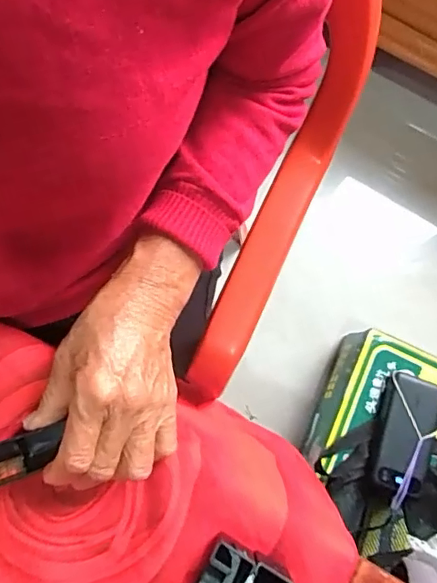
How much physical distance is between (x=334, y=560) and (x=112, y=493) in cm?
14.6

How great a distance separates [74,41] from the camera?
0.612 ft

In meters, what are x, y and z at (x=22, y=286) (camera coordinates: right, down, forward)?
(-0.121, -0.004, 0.314)

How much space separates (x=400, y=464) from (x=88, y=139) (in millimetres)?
680

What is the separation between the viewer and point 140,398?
300mm

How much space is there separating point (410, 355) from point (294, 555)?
522 mm

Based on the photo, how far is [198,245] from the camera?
1.100 ft

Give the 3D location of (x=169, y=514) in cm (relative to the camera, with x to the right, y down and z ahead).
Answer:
(-3.2, 13.7, 33.7)

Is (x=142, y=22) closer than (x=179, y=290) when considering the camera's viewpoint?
Yes

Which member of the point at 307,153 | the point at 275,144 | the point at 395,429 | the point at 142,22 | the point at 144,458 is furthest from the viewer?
the point at 395,429

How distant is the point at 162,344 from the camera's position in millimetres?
329

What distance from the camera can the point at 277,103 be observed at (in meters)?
0.342

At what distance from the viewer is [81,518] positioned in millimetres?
342

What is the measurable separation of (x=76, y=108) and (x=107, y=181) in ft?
0.146

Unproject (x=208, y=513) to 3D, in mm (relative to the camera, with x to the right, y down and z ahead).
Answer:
(-7, 138, 342)

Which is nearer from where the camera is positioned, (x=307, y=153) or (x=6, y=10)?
(x=6, y=10)

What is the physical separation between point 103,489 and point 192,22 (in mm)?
285

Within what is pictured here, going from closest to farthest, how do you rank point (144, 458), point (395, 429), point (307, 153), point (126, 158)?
1. point (126, 158)
2. point (144, 458)
3. point (307, 153)
4. point (395, 429)

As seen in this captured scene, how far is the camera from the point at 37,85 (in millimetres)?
194

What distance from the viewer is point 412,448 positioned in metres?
0.750

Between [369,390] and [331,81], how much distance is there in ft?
1.709

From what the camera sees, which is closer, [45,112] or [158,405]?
[45,112]

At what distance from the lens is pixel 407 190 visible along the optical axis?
45.51 inches
